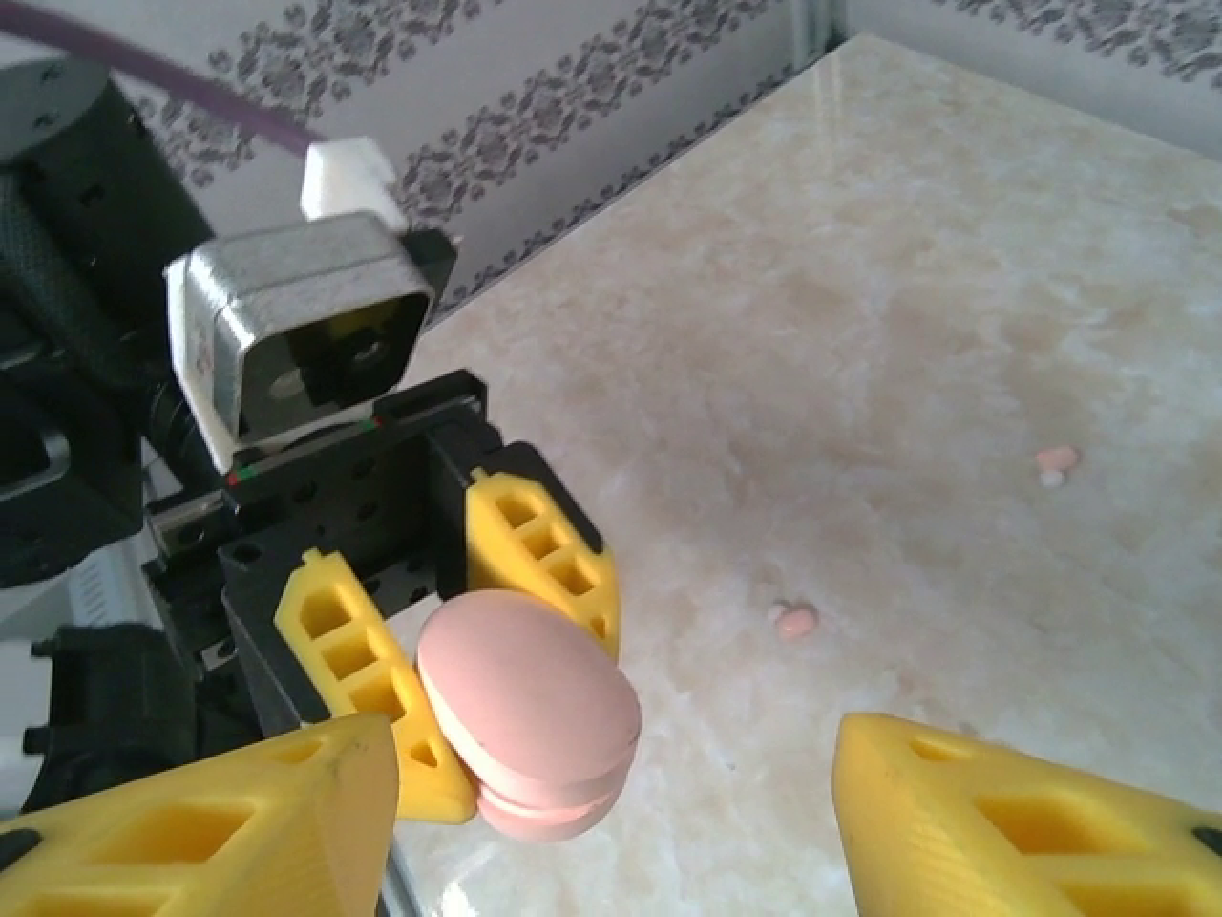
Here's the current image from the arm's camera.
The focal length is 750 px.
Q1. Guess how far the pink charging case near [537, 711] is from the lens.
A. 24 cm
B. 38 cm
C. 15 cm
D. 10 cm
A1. C.

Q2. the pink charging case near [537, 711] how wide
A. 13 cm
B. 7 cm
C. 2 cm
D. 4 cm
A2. D.

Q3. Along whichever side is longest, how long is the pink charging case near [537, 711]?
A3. 6 cm.

